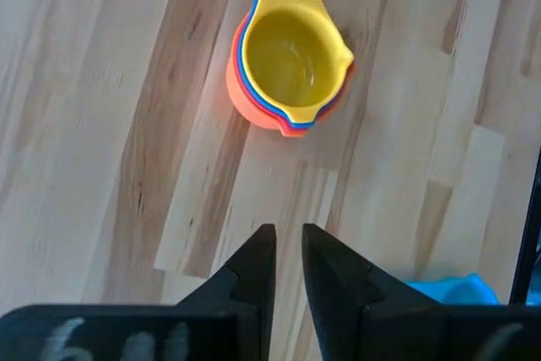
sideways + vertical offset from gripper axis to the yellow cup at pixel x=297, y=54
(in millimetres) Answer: The sideways and vertical offset from the gripper's axis to the yellow cup at pixel x=297, y=54 is 16 mm right and 63 mm up.
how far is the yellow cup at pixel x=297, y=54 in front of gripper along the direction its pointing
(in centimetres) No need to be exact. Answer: Projected onto the approach axis, the distance from the fingertips to the yellow cup at pixel x=297, y=54 comes to 17 cm.
